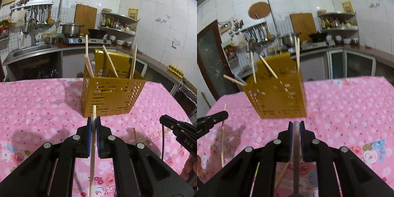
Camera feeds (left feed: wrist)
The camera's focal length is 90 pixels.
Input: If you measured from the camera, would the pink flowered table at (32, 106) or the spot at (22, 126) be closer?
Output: spot at (22, 126)
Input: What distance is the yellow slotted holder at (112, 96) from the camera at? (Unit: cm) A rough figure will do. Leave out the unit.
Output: 23
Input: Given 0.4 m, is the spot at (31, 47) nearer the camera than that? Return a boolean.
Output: false
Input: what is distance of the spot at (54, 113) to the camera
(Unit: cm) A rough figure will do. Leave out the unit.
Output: 24
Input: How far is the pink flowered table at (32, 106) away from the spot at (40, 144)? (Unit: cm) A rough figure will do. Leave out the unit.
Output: 13
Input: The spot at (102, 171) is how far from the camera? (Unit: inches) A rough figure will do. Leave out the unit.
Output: 6
